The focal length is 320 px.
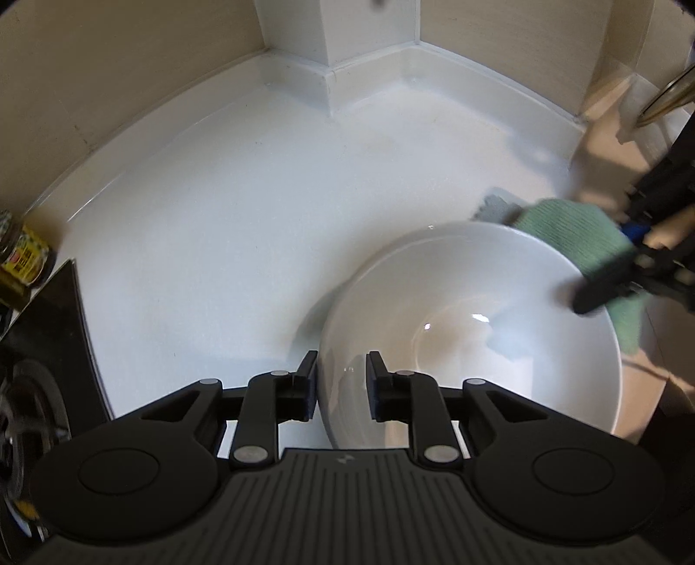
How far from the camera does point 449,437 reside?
63mm

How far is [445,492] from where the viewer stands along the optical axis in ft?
0.151

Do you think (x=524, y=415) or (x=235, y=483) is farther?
(x=524, y=415)

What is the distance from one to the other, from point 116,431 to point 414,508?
67 mm

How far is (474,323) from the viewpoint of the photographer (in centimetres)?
19.1

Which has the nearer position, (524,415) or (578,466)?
(578,466)

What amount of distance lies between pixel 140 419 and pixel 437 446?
0.232 feet

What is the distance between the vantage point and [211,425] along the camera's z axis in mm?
73

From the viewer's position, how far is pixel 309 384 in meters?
0.110

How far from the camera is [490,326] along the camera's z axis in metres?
0.190

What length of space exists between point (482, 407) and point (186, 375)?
17.4 centimetres

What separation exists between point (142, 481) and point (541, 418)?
0.092 metres

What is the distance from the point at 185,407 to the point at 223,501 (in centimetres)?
4.3

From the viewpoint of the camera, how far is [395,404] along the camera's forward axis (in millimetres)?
103

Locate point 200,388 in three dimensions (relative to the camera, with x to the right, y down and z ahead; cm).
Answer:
(-4.4, 3.1, 8.7)

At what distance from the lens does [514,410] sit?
7.4 cm

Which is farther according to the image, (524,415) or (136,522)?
(524,415)

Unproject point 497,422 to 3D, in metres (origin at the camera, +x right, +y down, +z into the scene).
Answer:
(0.036, 0.032, 0.065)

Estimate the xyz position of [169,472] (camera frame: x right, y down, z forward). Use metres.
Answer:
(-0.034, 0.035, 0.047)

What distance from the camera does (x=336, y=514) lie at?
4.2 cm
